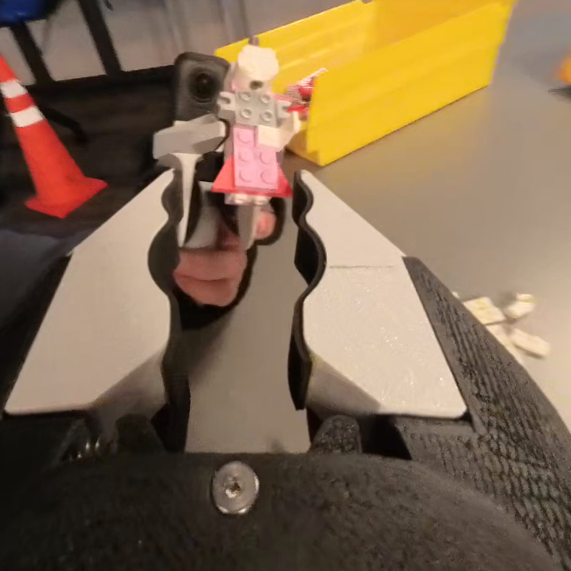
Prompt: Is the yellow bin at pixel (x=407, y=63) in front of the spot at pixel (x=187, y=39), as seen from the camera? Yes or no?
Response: Yes

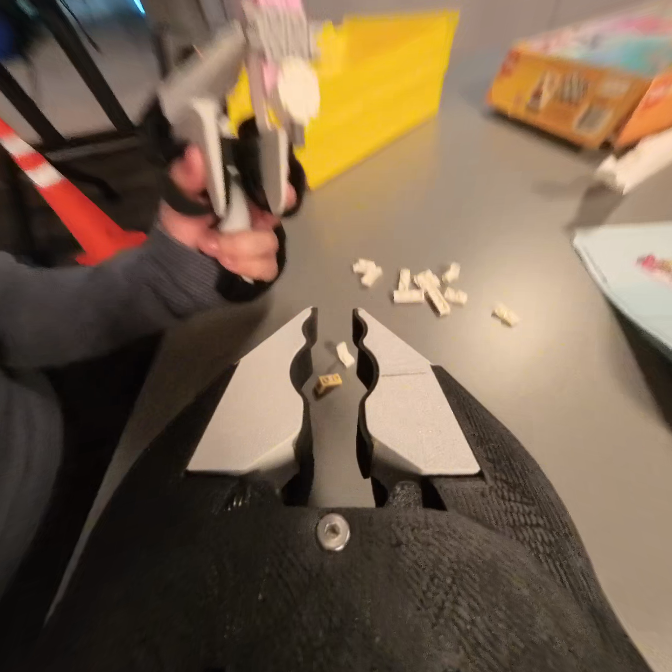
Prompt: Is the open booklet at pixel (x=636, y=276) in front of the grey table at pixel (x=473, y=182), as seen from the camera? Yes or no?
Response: Yes

